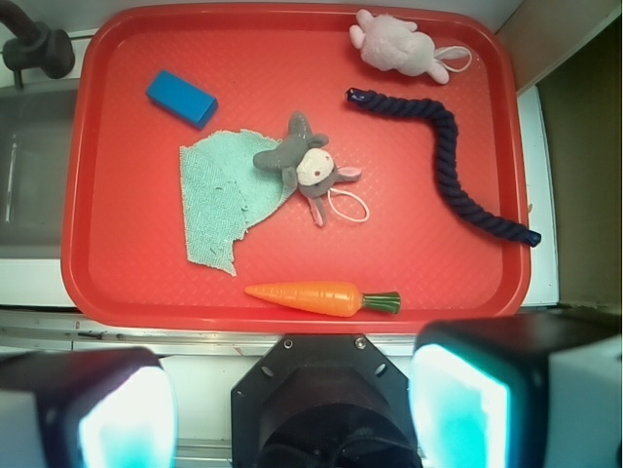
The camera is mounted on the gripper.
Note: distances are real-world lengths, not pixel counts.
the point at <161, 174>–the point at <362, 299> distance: 199 millimeters.
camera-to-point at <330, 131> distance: 277 millimeters.
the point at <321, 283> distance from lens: 258 millimeters.
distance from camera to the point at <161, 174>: 274 millimeters.
